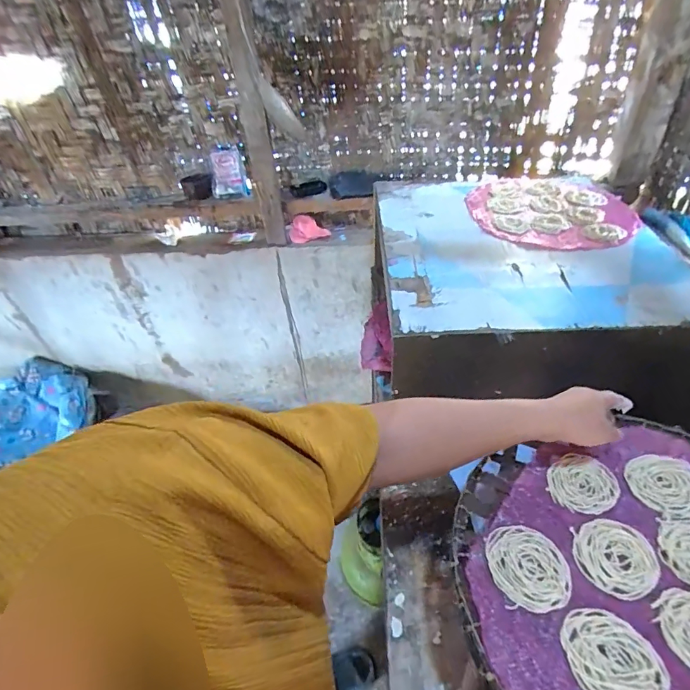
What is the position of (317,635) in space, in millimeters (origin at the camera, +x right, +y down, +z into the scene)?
(-22, 232, 340)

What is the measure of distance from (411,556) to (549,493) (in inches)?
9.69

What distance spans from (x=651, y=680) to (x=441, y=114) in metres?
1.26

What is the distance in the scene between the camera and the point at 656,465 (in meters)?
0.48

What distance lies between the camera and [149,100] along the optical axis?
1.15 m

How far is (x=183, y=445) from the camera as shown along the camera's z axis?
231 mm

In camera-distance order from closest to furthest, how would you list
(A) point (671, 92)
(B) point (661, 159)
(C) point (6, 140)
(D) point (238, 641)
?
(D) point (238, 641)
(A) point (671, 92)
(B) point (661, 159)
(C) point (6, 140)

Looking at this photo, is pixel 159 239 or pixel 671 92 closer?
pixel 671 92

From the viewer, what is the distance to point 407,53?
1.12m

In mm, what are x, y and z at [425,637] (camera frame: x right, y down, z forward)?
(104, 379, 551)

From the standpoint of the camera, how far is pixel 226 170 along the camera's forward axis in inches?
49.48

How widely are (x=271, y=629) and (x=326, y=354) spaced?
132.2 cm

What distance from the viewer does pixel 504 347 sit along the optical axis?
63.2 cm

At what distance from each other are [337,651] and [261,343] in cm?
96.3

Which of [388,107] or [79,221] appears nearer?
[388,107]

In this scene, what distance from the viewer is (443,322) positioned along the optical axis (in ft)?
2.12

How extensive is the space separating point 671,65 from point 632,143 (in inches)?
7.44

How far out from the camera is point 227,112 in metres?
1.18

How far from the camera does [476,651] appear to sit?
362mm

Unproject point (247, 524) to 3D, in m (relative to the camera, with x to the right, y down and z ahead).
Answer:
(-0.054, 0.100, 0.237)

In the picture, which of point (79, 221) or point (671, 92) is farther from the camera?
point (79, 221)

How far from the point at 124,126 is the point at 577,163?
1298mm

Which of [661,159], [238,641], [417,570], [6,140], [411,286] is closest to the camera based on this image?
[238,641]
